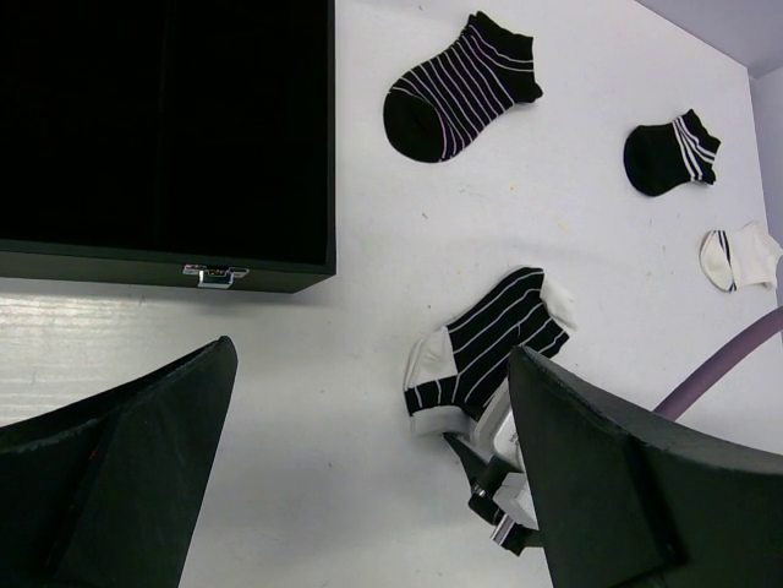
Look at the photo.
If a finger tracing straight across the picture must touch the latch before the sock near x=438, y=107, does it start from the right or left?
left

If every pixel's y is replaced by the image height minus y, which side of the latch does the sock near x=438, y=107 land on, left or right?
right

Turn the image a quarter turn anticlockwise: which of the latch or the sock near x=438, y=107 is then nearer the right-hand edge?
the latch

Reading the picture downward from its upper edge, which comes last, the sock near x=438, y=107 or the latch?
the latch

